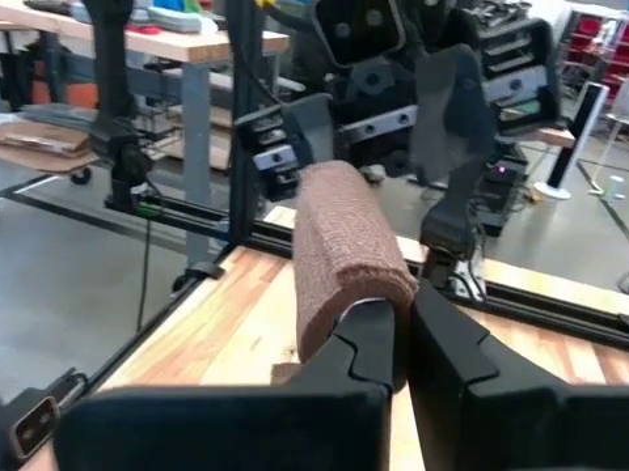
**Question:** how far away is the point at (430, 254) from the camera in this shot
Report lengths in m.
**Answer:** 0.70

**Question:** Compared with the point at (532, 161), is the point at (50, 363) farther from the camera? (Y/N)
**Answer:** N.

**Question:** Is the point at (405, 102) farther from the camera than the point at (58, 300)? (Y/N)
**Answer:** N.

**Question:** between the point at (19, 340) and the point at (119, 228) which is further from camera
**Answer:** point at (119, 228)

**Question:** For the log: distance between the point at (50, 363) and the point at (430, 254), in m?
**Answer:** 1.31

**Question:** If you measured straight from the point at (532, 161) to the point at (405, 102) with a ruler, what would you get, in m?
**Answer:** 3.74

